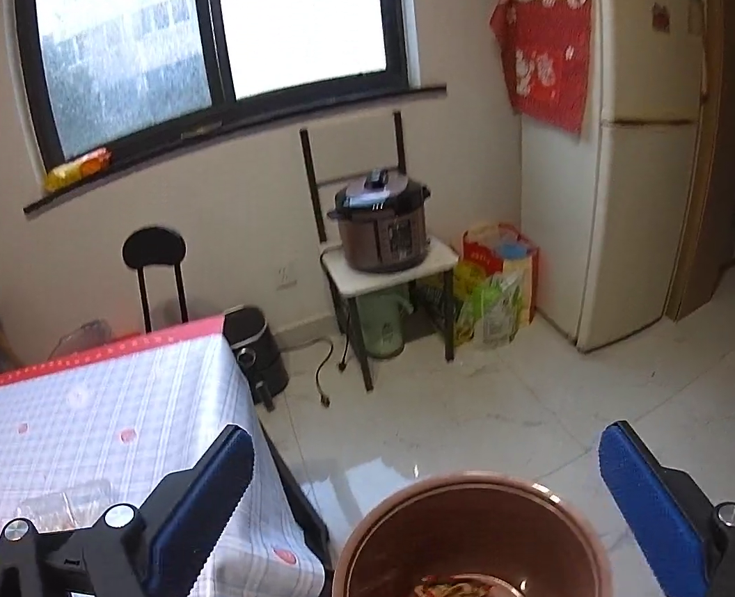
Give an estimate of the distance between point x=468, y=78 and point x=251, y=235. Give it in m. Straight line: 0.971 m.
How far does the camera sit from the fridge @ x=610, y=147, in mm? 1006 mm from the camera.
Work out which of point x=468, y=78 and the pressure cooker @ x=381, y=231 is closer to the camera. It looks like the pressure cooker @ x=381, y=231 is nearer.
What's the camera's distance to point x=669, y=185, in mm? Somewhere near 1127 mm.
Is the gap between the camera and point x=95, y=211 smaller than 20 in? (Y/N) N
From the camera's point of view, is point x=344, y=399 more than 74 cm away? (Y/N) Y
